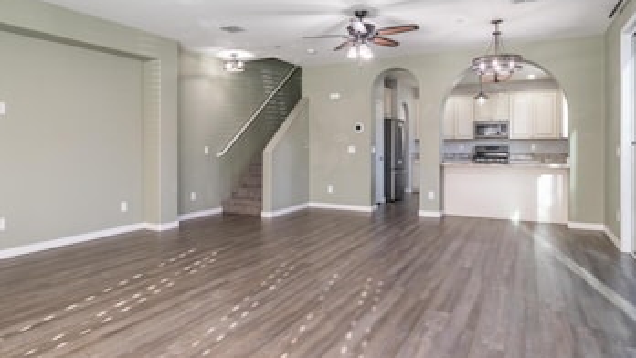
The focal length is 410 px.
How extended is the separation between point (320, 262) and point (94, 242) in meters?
3.21

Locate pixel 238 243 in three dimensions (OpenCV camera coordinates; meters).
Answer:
(-1.10, 0.84, 5.51)

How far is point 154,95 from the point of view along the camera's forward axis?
6144 mm

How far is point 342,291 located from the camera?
150 inches

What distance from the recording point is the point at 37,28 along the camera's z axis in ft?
14.6

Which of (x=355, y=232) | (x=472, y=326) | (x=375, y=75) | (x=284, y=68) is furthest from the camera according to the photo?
(x=284, y=68)

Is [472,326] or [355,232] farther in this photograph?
[355,232]

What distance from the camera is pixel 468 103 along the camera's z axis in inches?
377

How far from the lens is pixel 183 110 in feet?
23.4

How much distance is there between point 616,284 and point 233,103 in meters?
6.57

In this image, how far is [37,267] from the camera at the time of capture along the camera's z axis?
4.33 metres

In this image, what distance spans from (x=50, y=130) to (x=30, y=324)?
2.95 meters

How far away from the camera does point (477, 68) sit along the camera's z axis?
5.91 meters

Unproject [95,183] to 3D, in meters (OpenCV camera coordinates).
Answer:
(-3.20, 0.05, 5.66)

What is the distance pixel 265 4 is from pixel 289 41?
1.75 meters

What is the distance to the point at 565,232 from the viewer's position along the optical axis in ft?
21.2

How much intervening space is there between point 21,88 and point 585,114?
8001 millimetres

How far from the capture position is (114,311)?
3.25 m

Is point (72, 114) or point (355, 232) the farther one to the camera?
point (355, 232)

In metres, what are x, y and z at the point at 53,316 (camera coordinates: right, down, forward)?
(-2.04, 1.04, 3.12)

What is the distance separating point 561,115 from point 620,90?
348 centimetres

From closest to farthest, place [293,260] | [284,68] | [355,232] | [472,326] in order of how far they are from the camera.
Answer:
[472,326] < [293,260] < [355,232] < [284,68]

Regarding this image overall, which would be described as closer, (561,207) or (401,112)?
(561,207)
